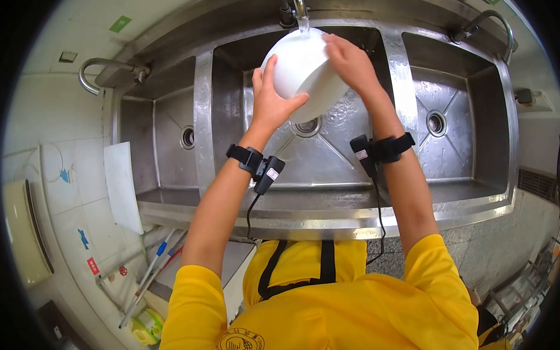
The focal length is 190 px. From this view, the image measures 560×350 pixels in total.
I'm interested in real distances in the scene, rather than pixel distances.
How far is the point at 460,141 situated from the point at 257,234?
0.88 metres

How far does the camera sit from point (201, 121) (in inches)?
19.53

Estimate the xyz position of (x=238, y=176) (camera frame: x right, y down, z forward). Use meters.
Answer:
(-0.061, 0.002, 0.275)

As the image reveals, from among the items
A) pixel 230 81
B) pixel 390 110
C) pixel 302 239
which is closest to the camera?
pixel 390 110

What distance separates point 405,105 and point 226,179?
0.44 m

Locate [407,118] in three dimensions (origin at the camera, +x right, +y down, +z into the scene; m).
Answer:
(0.314, -0.141, 0.369)

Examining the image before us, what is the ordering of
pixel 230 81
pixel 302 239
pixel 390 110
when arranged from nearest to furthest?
pixel 390 110 → pixel 302 239 → pixel 230 81

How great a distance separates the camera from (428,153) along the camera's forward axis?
0.56 metres

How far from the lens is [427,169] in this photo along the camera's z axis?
1.876ft

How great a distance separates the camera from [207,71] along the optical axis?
1.542ft

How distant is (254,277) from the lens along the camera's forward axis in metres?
0.45

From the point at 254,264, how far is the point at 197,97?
0.52 metres

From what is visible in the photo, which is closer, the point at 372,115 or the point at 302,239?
the point at 372,115

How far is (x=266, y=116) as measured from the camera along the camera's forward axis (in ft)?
0.95

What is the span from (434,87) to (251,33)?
71.9cm

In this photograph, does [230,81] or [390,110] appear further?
[230,81]

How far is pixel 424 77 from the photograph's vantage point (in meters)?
0.51

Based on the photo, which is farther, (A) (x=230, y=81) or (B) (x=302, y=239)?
(A) (x=230, y=81)

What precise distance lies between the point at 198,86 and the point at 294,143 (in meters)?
0.40

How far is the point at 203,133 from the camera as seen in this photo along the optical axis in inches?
19.66

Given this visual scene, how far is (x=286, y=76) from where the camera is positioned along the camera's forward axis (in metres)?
0.28

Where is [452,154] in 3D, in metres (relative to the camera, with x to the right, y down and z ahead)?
(0.716, -0.088, 0.529)

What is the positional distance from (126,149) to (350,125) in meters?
0.87
